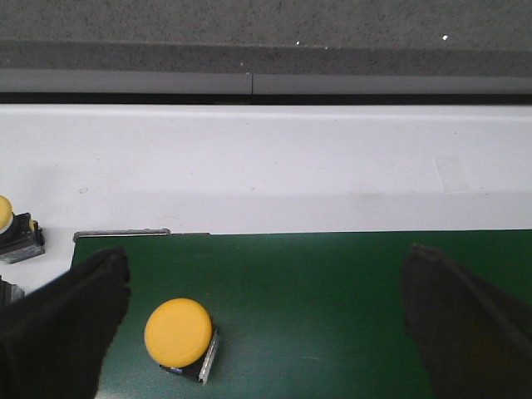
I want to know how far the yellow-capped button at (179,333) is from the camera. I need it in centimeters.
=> That's 25.2 cm.
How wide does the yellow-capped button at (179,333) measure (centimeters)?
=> About 4.0 cm.
